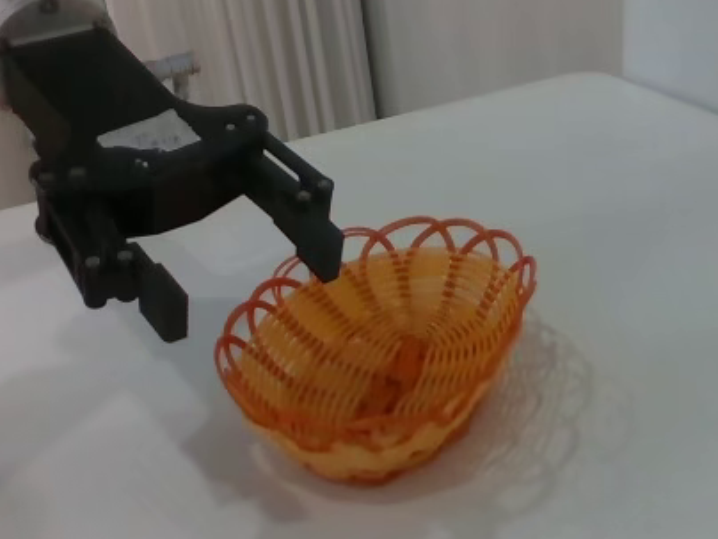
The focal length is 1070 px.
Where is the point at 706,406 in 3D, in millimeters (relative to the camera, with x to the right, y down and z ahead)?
(142, 56, 439)

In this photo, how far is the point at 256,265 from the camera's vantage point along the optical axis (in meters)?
0.630

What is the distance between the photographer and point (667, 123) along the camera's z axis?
0.758 m

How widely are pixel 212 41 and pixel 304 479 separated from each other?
1.444m

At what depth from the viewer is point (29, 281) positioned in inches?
25.73

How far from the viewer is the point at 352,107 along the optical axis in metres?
1.878

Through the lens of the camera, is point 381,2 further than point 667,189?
Yes

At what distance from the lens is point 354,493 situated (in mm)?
417

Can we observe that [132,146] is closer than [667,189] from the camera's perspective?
Yes

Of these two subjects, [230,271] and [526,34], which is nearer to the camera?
[230,271]

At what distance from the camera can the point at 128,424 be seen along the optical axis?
1.600 ft

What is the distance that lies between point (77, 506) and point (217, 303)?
0.179 metres

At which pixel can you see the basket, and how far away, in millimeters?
(384,351), 498 millimeters

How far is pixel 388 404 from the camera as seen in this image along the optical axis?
462 millimetres

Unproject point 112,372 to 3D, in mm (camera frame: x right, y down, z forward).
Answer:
(-122, 51, 535)

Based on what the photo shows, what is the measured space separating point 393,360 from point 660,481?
5.44 inches

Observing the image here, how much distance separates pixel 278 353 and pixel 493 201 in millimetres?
237

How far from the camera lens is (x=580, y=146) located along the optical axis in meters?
0.740
